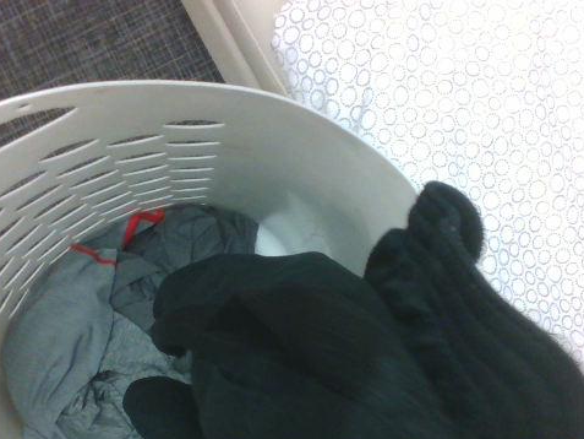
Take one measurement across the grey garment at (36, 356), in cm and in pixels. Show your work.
Actual span ≈ 12.5 cm
Edge pixels: (1, 353), (100, 363)
Span in pixels = √((100 − 1)² + (363 − 353)²) = 100 px
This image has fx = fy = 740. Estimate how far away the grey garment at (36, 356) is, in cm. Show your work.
Depth = focal length × actual span ÷ span in pixels = 740 × 12.5 ÷ 100 = 92.5 cm
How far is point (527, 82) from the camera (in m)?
0.671
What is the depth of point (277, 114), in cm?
54.0
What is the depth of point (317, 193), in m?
0.711
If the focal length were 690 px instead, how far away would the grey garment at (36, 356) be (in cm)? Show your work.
Depth = focal length × actual span ÷ span in pixels = 690 × 12.5 ÷ 100 = 86.2 cm
